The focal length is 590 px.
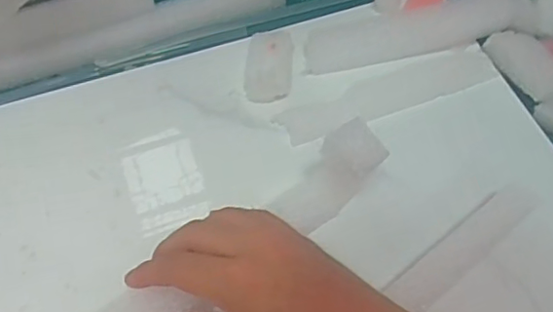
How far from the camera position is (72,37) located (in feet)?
1.387

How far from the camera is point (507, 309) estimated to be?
35.3 cm

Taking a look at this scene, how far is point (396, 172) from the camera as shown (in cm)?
39.6

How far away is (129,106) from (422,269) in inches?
9.01

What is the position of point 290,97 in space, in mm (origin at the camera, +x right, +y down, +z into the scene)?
(10, -42, 430)

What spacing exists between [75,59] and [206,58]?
95 mm

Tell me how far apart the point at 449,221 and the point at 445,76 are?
12.8 cm

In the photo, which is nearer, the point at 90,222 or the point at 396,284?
the point at 396,284

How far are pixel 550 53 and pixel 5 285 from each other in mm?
414

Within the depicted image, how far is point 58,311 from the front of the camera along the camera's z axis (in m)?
0.344

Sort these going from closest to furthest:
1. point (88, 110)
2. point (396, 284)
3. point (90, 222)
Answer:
point (396, 284) < point (90, 222) < point (88, 110)

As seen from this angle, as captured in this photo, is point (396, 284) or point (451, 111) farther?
point (451, 111)

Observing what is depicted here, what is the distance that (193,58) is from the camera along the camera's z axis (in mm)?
442

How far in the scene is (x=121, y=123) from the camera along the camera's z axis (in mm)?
415

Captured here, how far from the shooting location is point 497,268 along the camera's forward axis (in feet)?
1.197

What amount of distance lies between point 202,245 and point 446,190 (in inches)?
6.66

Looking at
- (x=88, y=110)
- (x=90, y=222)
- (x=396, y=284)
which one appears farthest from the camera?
(x=88, y=110)

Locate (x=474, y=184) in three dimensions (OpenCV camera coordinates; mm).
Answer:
(130, 19, 389)

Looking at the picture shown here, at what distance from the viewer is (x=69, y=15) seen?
0.417 meters

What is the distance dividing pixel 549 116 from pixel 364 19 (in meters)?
0.153

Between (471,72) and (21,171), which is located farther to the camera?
(471,72)

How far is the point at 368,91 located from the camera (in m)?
0.431

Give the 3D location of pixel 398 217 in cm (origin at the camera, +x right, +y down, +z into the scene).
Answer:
(7.7, 3.9, 37.0)
